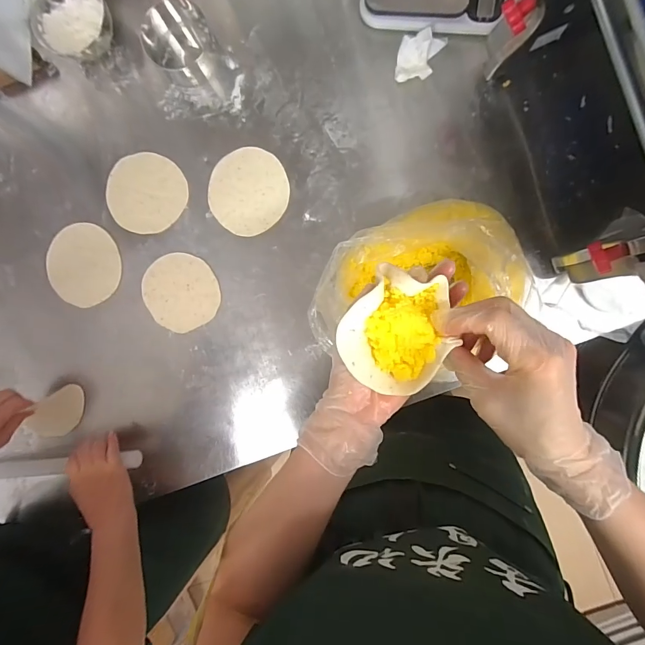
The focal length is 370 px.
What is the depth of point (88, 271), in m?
0.593
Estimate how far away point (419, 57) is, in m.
0.511
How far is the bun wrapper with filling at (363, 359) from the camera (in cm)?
30.9
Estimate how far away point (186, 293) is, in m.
0.586
